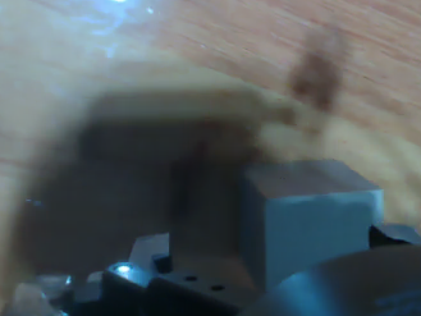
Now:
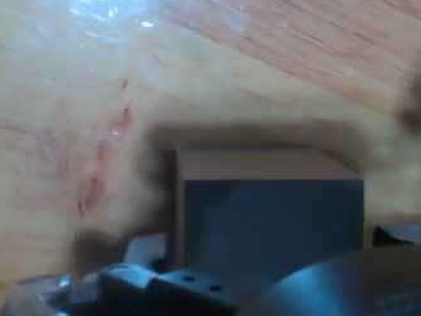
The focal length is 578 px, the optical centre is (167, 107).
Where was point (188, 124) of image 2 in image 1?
[247, 149]
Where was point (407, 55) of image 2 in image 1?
[400, 90]
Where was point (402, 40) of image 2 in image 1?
[397, 79]
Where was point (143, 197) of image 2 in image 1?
[217, 203]
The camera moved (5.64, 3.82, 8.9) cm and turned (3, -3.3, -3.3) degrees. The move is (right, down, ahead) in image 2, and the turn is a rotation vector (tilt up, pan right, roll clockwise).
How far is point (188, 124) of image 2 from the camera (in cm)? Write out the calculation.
Same point in image 1: (247, 149)
Lens distortion: small
With the camera's turn undone = (247, 149) rotated by (-3, 3.3, 3.3) degrees = (278, 186)
Parallax in x = 278 - 188 = 90 px
Pixels from centre = 278 - 167 = 111 px
Depth = (focal length × move right - pixels from centre × move ahead) / parallax = (578 × 5.64 - 111 × 8.9) / 90 = (3259.92 - 987.9) / 90 = 2272.02 / 90 = 25.2 cm
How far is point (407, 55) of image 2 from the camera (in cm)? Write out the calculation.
Same point in image 1: (400, 90)
Lens distortion: small
With the camera's turn undone = (400, 90) rotated by (-3, 3.3, 3.3) degrees = (440, 135)
Parallax in y = 135 - 55 = 80 px
Pixels from centre = 135 - 107 = 28 px
Depth = (focal length × move down - pixels from centre × move ahead) / parallax = (578 × 3.82 - 28 × 8.9) / 80 = (2207.96 - 249.2) / 80 = 1958.76 / 80 = 24.5 cm
